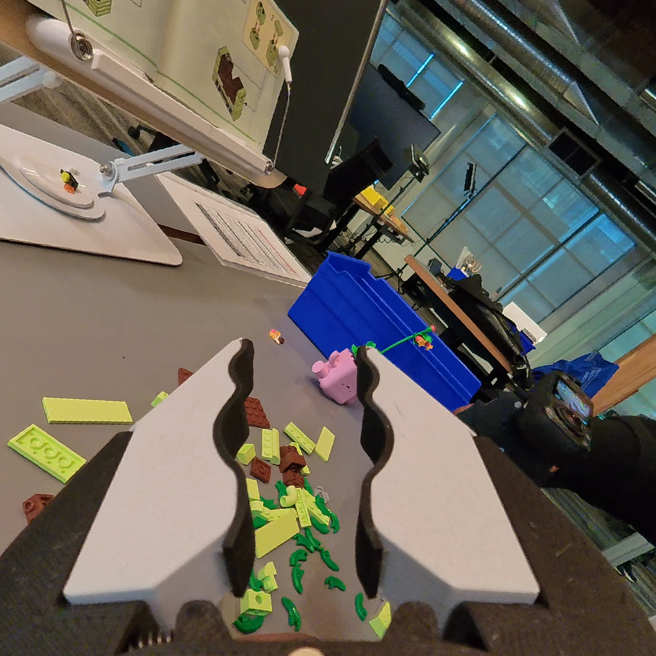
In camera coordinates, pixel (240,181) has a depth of 388.7 centimetres.
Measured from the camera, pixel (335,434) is 43.7 centimetres away.
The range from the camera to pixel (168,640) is 5.9 centimetres.
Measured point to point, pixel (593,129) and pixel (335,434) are 572.0 centimetres apart.
